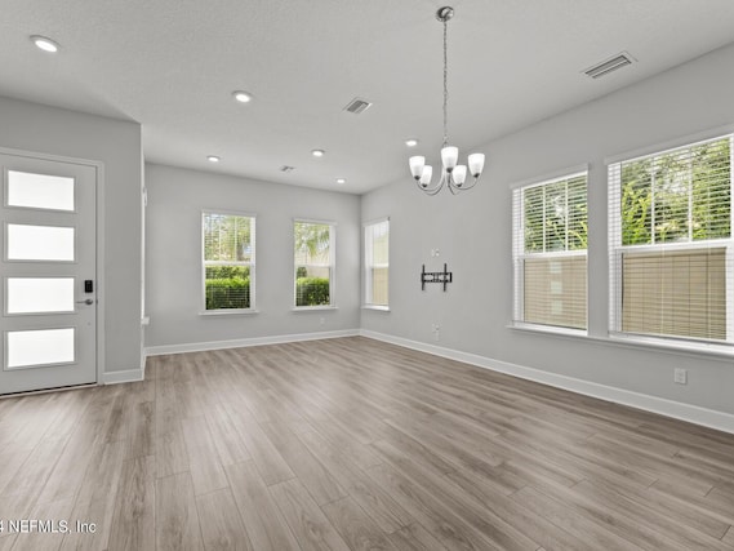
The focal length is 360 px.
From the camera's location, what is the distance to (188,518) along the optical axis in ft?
5.88

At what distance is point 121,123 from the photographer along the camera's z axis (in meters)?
4.24

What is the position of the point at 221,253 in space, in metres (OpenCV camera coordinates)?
(-2.58, -0.39, 6.31)

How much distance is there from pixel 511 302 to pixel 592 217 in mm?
1362

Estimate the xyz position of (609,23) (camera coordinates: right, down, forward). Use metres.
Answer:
(1.76, -1.83, 2.57)

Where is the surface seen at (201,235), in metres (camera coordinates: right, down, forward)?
(-2.82, -0.68, 6.10)

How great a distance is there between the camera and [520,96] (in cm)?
360

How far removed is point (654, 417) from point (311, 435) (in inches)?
116

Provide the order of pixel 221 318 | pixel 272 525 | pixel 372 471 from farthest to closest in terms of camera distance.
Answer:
1. pixel 221 318
2. pixel 372 471
3. pixel 272 525

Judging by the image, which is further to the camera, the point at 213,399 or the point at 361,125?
the point at 361,125

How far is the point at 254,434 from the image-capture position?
278cm

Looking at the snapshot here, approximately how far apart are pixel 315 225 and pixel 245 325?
240 centimetres

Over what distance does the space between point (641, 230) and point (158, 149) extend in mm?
6015

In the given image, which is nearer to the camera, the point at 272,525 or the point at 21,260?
the point at 272,525

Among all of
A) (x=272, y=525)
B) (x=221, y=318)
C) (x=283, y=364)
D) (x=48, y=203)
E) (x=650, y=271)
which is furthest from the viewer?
(x=221, y=318)

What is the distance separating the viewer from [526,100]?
12.0 ft

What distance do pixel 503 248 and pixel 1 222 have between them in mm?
5593

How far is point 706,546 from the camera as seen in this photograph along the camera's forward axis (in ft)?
5.22

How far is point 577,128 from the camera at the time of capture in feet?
12.5

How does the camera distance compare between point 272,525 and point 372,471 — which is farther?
point 372,471

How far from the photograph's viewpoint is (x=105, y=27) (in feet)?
8.68

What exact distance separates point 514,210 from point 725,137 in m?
1.96

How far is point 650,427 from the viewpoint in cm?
286
